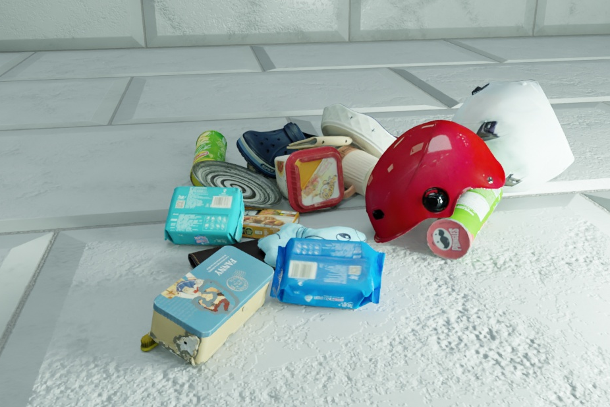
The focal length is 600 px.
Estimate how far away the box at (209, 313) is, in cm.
78.6
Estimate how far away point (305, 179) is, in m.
1.11
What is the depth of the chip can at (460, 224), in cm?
104.1
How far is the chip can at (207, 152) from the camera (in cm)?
130.7
